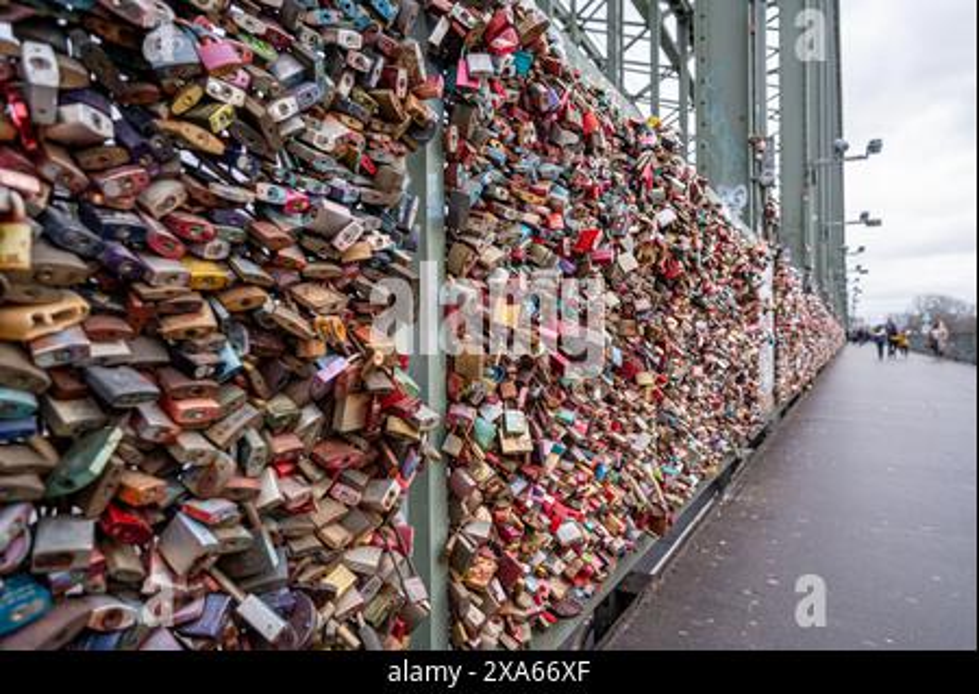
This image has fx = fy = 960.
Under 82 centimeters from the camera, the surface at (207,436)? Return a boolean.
false

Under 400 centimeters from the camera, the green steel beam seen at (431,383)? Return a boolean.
true

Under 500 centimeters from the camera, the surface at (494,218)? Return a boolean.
true

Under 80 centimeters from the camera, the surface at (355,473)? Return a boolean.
false

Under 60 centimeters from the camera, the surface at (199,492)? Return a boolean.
false

